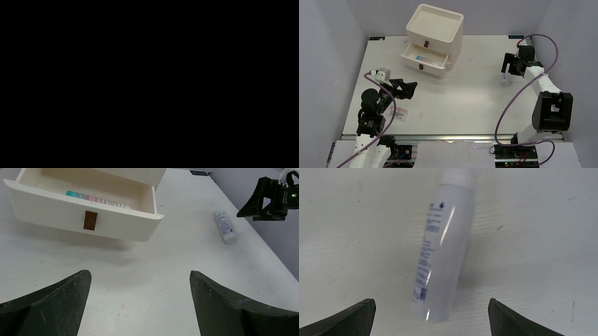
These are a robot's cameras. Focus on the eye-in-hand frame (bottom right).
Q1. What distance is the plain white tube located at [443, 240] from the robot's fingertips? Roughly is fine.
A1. 0.07 m

